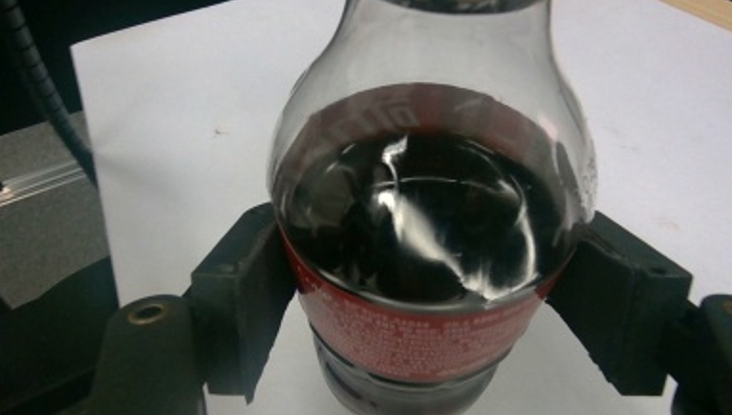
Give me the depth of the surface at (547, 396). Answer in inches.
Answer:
The surface at (547, 396) lies at roughly 6.9 inches from the camera.
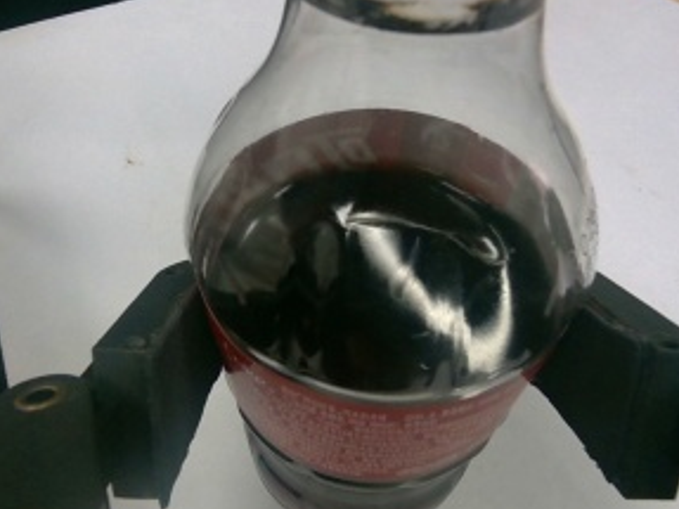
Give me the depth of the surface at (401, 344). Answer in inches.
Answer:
The surface at (401, 344) lies at roughly 2.8 inches from the camera.
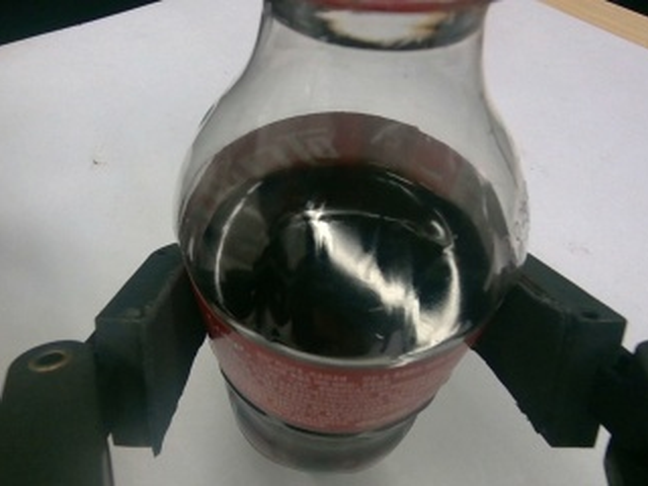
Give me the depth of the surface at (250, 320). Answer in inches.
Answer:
The surface at (250, 320) lies at roughly 2.8 inches from the camera.
